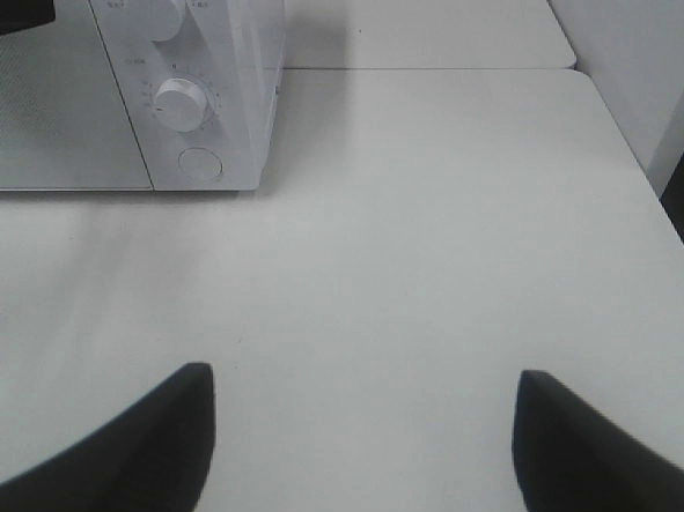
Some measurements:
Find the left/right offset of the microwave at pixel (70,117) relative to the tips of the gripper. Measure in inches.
Compared with the fingertips, the microwave at pixel (70,117) sits off to the side by 9.0 inches to the left.

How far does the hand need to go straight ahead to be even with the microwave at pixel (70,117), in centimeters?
The approach depth from the fingertips to the microwave at pixel (70,117) is about 37.2 centimeters.

